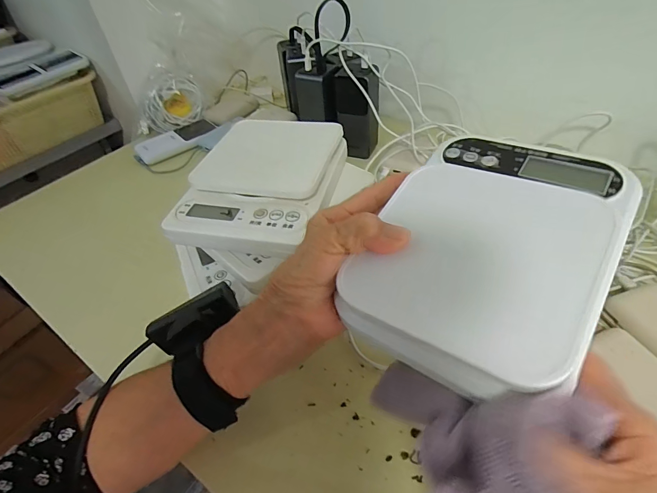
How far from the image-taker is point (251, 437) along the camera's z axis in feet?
0.996

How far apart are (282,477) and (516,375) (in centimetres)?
20.0

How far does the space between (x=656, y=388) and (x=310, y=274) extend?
283mm

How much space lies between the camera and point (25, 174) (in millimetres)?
765

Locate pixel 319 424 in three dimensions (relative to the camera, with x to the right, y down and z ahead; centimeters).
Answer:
(-0.8, 15.0, 30.9)

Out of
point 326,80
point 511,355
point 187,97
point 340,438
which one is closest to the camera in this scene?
point 511,355

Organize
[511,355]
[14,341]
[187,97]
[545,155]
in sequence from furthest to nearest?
[14,341], [187,97], [545,155], [511,355]

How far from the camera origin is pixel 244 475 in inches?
11.14

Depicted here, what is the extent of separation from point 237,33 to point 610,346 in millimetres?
800

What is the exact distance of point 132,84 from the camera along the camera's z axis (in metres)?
0.689

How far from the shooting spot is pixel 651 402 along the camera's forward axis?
27.5 centimetres

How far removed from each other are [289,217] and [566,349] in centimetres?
21.5

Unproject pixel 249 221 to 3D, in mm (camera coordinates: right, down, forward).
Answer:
(-68, -22, 316)

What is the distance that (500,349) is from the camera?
7.50 inches

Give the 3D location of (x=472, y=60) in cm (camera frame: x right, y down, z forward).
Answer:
(22.3, -28.9, 57.1)

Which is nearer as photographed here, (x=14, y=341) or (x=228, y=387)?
(x=228, y=387)

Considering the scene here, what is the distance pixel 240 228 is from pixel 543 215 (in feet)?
0.741

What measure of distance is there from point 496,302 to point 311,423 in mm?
191

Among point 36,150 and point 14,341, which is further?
point 14,341

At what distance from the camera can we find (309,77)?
540 millimetres

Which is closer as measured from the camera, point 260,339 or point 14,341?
point 260,339

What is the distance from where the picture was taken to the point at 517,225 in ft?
0.761

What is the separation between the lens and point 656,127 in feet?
1.728
